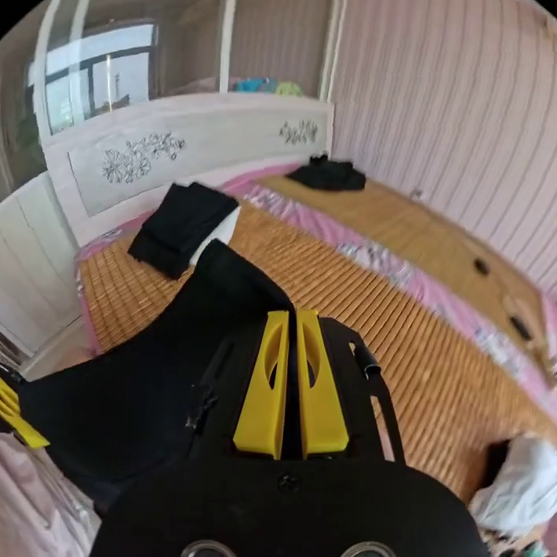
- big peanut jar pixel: big peanut jar not visible
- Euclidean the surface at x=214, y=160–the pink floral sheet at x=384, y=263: 105 cm
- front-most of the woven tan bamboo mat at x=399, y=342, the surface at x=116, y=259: the woven tan bamboo mat at x=399, y=342
